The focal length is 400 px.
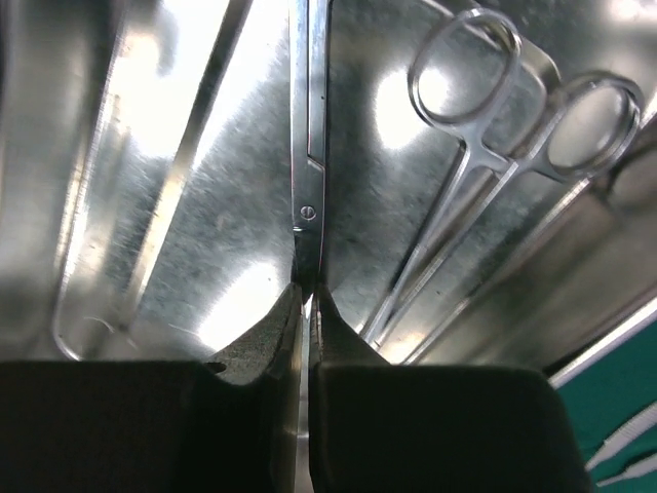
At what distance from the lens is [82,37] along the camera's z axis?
0.106 metres

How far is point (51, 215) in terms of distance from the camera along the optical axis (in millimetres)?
136

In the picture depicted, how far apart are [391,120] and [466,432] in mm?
100

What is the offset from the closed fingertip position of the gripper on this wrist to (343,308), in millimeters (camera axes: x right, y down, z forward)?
(13, 6, 9)

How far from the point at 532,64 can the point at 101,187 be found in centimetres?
13.6

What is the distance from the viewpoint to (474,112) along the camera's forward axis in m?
0.114

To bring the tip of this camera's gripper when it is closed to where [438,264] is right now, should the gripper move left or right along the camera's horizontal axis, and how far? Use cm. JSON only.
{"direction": "right", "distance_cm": 4.8}

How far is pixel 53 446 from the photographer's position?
3.0cm

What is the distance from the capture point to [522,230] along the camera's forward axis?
136mm

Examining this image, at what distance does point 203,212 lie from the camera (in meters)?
0.135

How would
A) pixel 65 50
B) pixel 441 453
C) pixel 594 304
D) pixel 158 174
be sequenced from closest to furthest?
1. pixel 441 453
2. pixel 65 50
3. pixel 158 174
4. pixel 594 304

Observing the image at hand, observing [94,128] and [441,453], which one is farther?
[94,128]

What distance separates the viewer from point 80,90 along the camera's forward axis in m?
0.113

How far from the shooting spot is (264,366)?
0.249ft

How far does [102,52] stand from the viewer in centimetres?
10.8

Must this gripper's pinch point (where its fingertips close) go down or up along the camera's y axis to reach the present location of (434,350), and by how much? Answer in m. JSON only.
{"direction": "down", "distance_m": 0.026}

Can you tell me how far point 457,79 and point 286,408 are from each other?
0.312 ft

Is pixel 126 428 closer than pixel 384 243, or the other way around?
pixel 126 428

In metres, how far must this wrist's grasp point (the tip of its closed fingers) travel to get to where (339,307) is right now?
0.015

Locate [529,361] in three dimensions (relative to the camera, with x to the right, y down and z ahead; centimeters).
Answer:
(8.8, 5.1, 17.2)

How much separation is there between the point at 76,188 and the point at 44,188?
1.0cm

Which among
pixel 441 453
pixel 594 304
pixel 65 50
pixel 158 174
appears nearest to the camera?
pixel 441 453

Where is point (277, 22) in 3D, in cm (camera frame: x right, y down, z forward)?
(-1.2, -5.8, 10.3)

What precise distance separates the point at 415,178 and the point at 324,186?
0.094 ft

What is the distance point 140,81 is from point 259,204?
50 millimetres

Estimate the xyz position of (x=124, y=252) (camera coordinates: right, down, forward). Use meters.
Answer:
(-0.074, 0.003, 0.145)
